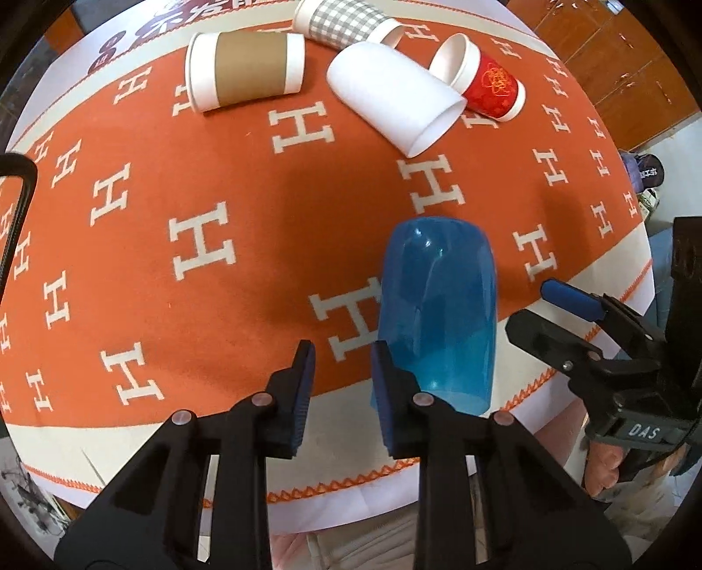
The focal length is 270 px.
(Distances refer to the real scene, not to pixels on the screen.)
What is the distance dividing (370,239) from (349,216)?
0.069 ft

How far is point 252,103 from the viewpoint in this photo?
0.596 ft

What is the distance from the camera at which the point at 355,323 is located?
0.557 ft

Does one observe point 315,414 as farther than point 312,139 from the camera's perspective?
No

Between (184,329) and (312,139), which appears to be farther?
(312,139)

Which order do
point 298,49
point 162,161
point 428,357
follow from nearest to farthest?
point 428,357
point 298,49
point 162,161

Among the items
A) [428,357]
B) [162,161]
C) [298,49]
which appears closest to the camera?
[428,357]

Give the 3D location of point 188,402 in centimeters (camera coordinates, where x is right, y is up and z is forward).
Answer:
(-10.7, -8.7, 14.7)

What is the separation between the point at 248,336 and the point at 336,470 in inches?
4.44

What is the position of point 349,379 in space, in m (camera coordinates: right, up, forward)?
(0.003, -0.066, 0.164)

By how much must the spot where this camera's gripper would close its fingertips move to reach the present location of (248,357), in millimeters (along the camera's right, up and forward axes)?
(-60, -17, 28)

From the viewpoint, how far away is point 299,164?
179mm

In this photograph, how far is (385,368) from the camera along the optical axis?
0.317ft

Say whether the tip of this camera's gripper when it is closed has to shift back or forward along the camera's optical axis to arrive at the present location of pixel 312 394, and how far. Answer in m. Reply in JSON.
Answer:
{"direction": "forward", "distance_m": 0.030}

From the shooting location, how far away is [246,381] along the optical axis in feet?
0.511

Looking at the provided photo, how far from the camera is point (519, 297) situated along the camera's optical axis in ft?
0.620

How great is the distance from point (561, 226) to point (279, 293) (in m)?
0.275

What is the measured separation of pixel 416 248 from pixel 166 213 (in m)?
0.171

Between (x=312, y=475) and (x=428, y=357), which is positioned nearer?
(x=428, y=357)

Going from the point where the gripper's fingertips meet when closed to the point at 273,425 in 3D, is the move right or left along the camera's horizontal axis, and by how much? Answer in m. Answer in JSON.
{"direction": "left", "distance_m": 0.021}

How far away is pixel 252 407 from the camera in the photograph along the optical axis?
0.236 feet

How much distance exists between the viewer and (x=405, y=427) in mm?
70

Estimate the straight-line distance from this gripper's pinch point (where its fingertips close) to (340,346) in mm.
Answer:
37

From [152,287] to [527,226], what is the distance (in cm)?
30.7

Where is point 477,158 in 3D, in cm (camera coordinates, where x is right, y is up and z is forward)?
(11.8, 10.4, 20.2)

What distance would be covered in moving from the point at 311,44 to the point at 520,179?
24.8 cm

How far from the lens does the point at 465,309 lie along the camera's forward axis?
4.68 inches
